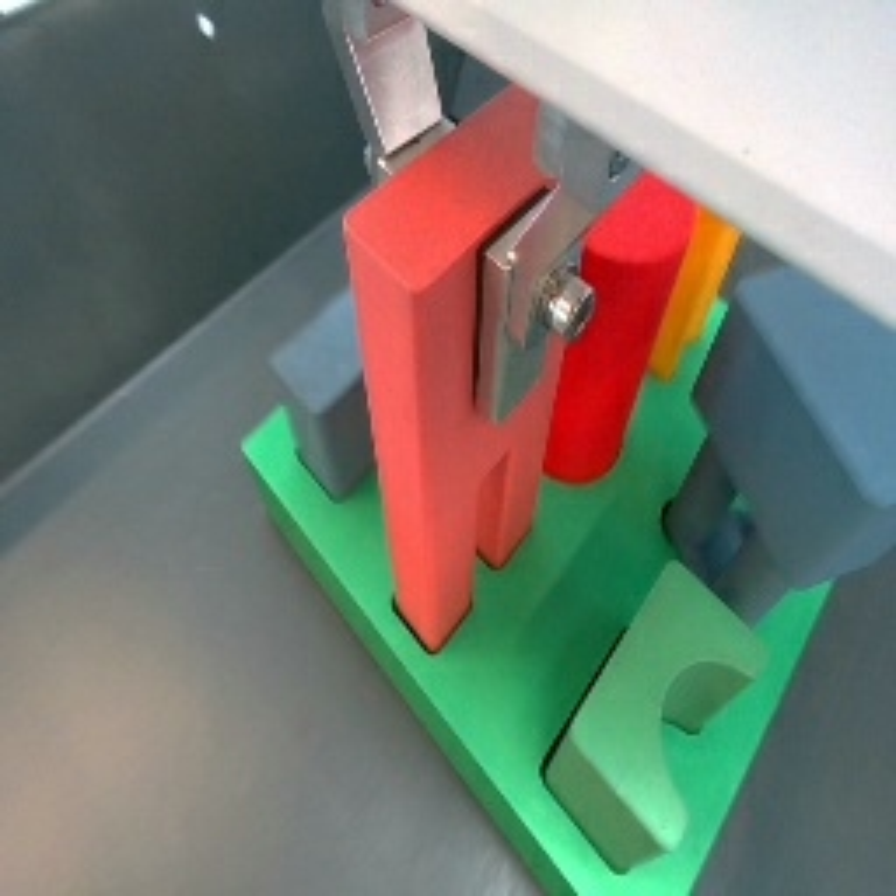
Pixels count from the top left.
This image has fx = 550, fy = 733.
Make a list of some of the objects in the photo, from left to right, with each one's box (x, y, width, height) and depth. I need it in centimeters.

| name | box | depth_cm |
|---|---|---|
| green base board | [245, 343, 581, 553] | 21.3 |
| blue gray block | [273, 290, 101, 210] | 22.1 |
| green block | [546, 564, 220, 308] | 16.8 |
| orange block | [651, 206, 87, 172] | 22.7 |
| blue gray block | [665, 266, 231, 350] | 15.1 |

